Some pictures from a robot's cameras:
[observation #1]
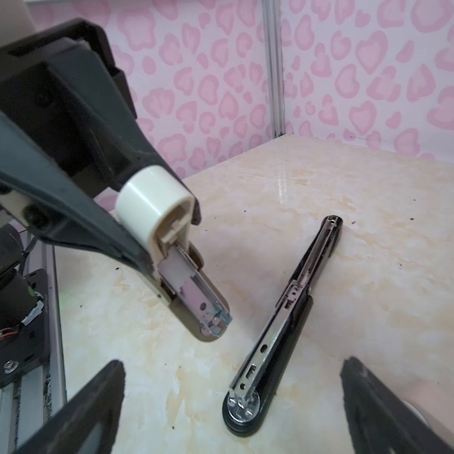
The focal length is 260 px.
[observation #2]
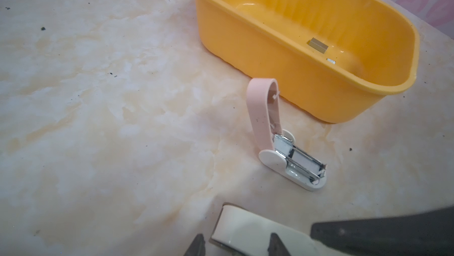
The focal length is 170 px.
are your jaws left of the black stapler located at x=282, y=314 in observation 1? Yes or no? Yes.
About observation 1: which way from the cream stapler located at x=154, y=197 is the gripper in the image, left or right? right
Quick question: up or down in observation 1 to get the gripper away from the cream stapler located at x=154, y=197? down
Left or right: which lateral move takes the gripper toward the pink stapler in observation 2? right
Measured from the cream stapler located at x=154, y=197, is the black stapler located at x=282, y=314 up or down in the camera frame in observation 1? down
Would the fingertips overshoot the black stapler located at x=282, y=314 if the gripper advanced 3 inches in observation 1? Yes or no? No.
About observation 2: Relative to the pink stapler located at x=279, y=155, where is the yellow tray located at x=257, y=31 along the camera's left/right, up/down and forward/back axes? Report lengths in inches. left 0.7, up 4.0, forward 0.3
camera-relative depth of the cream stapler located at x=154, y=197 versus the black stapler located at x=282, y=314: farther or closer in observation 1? closer
